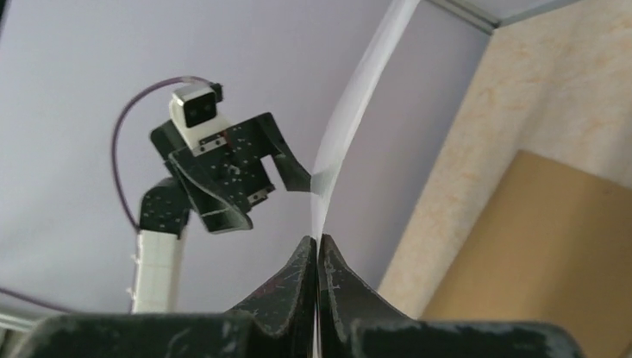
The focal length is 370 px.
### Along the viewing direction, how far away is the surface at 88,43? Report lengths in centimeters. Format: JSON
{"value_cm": 77.0}

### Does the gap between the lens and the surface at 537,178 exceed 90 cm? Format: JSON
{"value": false}

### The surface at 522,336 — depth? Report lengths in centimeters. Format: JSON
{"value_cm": 3.2}

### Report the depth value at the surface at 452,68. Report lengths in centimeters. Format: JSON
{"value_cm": 87.2}

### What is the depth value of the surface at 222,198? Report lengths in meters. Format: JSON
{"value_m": 0.390}

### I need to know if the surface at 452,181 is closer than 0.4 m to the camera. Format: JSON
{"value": false}

